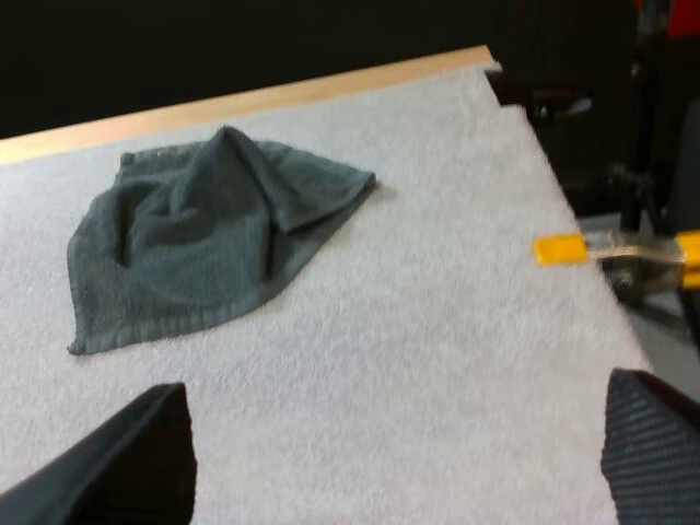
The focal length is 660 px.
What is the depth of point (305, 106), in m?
0.673
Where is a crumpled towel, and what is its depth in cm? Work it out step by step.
Location: (198, 234)
Edge pixels: (67, 267), (375, 185)
Size in the image = √((375 - 67)² + (267 - 185)²) = 319 px
Actual size ≈ 24.7 cm
Distance = focal length · actual size / size in the image = 660 · 24.7 / 319 = 51.1 cm
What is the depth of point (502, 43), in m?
1.019
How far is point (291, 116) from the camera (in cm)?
66.3
